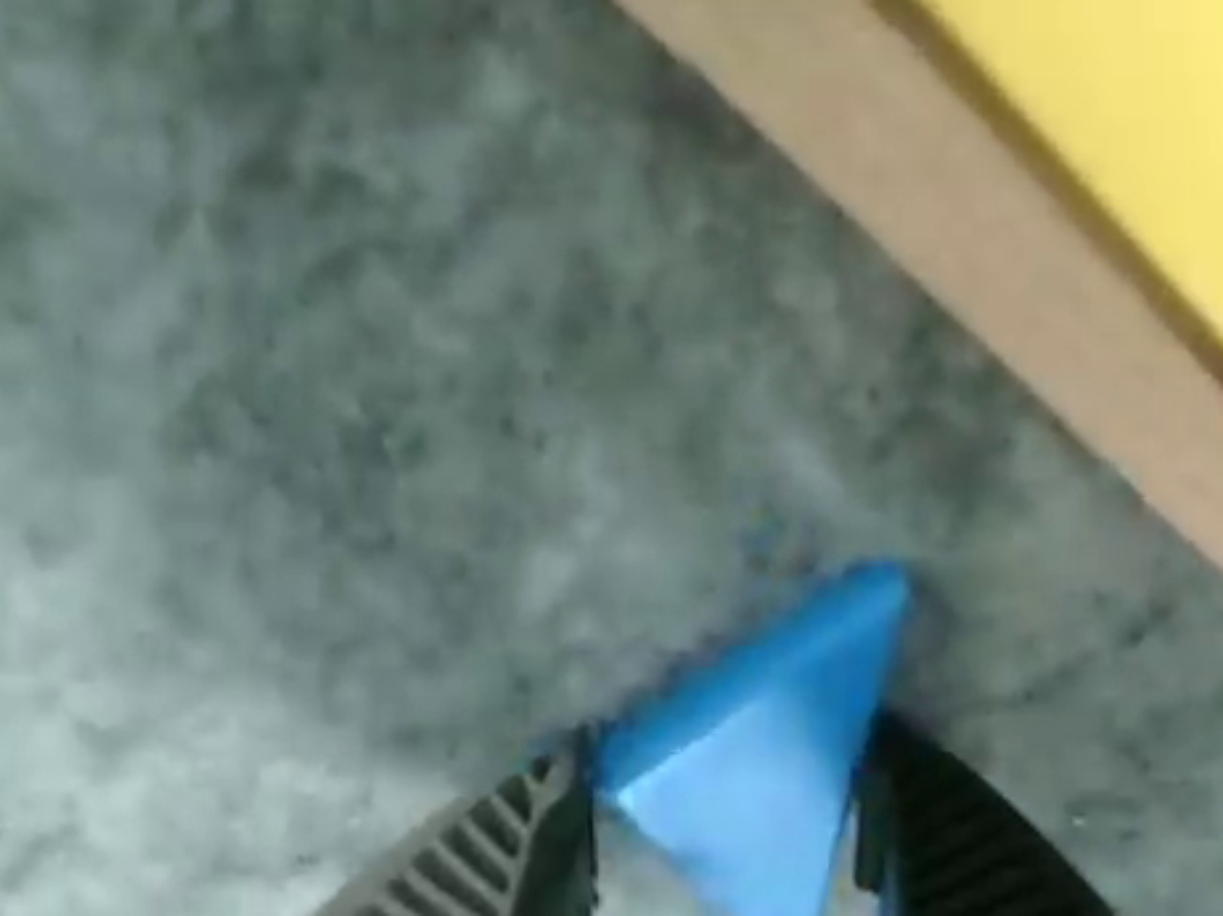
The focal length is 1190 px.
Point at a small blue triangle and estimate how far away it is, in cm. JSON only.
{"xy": [731, 769], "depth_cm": 11.0}
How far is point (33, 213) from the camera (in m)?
0.08
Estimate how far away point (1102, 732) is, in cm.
12.1
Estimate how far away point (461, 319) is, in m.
0.09
